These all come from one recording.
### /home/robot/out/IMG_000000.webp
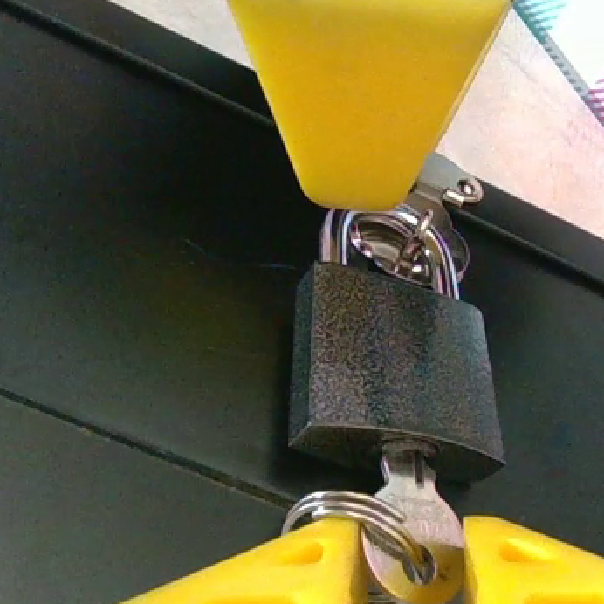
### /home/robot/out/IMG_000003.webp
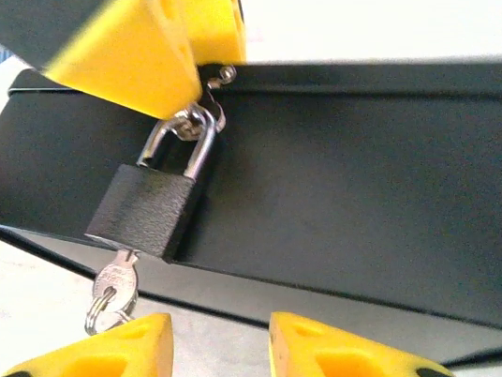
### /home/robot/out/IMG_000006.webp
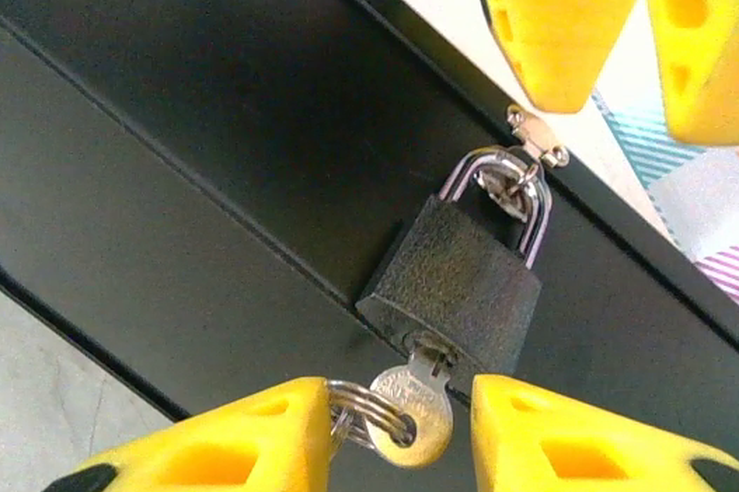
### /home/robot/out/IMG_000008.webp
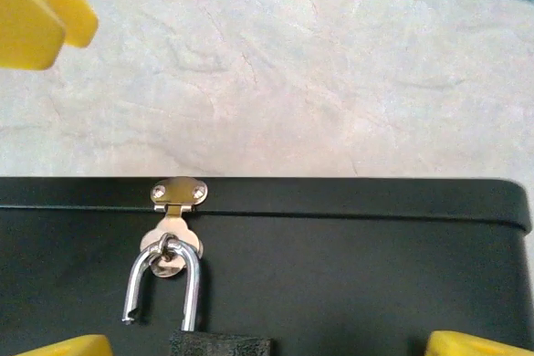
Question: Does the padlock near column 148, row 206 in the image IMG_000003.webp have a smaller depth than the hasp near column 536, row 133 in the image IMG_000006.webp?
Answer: yes

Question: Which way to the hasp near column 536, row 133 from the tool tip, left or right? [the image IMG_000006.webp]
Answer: right

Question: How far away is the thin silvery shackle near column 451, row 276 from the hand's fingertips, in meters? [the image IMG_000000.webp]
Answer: 0.051m

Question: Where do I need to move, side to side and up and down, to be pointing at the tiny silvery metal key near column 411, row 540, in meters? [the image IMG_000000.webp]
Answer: 0.000m to the left and 0.004m up

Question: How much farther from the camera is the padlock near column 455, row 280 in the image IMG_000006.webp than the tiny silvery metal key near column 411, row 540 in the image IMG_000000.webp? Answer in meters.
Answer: 0.024m

